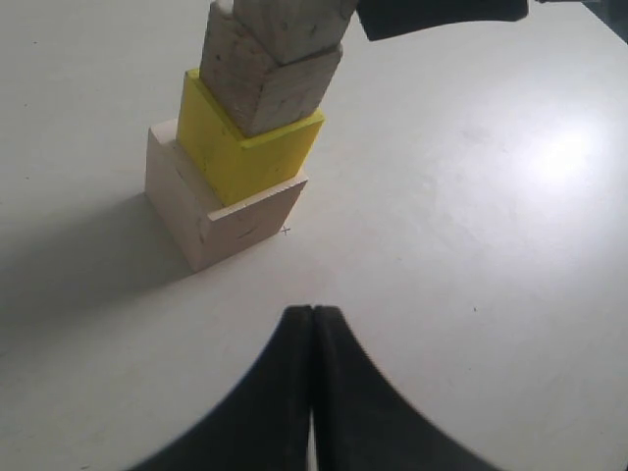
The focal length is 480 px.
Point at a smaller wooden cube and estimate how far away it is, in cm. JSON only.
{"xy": [210, 231], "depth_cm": 30.5}
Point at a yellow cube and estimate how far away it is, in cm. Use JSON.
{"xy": [240, 166], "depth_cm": 26.9}
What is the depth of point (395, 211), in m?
0.45
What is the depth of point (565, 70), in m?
0.68
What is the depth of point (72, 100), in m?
0.41
